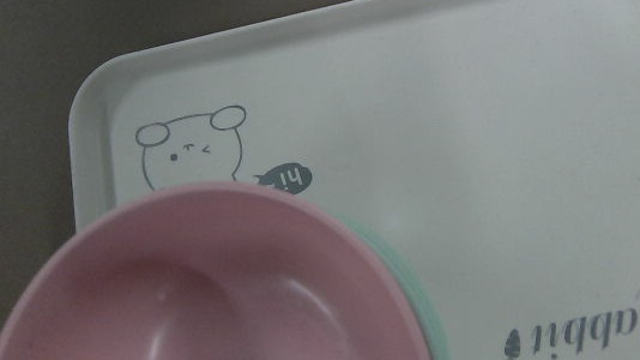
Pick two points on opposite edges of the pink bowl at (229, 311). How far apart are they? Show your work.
Real span ≈ 12.7 cm
Opposite edges: (23, 294), (403, 294)
Span in the image = 403 − 23 = 380 px
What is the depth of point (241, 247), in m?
0.210
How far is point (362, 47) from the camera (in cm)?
28.5
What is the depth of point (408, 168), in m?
0.270
